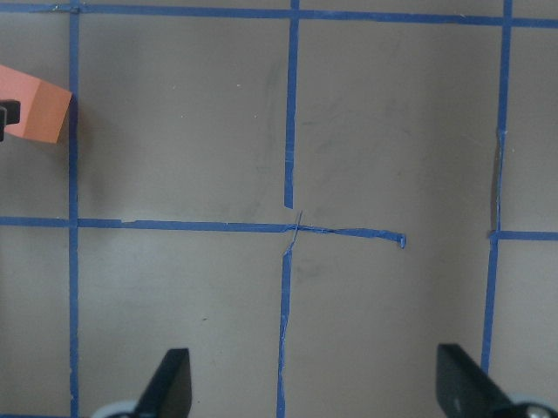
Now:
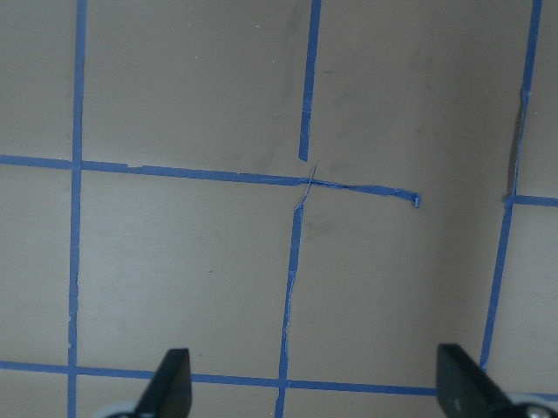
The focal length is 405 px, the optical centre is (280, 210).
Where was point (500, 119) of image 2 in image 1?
[478, 158]
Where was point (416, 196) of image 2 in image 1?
[401, 237]
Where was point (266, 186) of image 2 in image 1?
[254, 234]
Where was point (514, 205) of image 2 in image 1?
[500, 240]
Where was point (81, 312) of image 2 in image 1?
[82, 363]
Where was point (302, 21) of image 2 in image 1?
[281, 77]
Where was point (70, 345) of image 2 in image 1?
[72, 396]
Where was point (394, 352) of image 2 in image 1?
[390, 391]
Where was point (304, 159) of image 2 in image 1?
[290, 207]
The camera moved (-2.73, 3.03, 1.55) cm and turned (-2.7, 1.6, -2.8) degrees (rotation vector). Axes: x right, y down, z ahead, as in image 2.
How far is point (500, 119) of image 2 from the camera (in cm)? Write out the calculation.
Same point in image 1: (478, 158)
Lens distortion: small
Corrected for the turn = (478, 158) rotated by (2.7, -1.6, 2.8) degrees = (468, 149)
Parallax in x = 468 - 500 = -32 px
Pixels from centre = 468 - 280 = 188 px
Depth = (focal length × move right - pixels from centre × move ahead) / parallax = (405 × (-2.73) - 188 × 1.55) / (-32) = (-1105.65 - 291.4) / (-32) = -1397.05 / (-32) = 43.7 cm
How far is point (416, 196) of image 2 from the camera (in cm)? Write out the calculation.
Same point in image 1: (401, 237)
Lens distortion: small
Corrected for the turn = (401, 237) rotated by (2.7, -1.6, 2.8) degrees = (388, 223)
Parallax in x = 388 - 416 = -28 px
Pixels from centre = 388 - 280 = 108 px
Depth = (focal length × move right - pixels from centre × move ahead) / parallax = (405 × (-2.73) - 108 × 1.55) / (-28) = (-1105.65 - 167.4) / (-28) = -1273.05 / (-28) = 45.5 cm
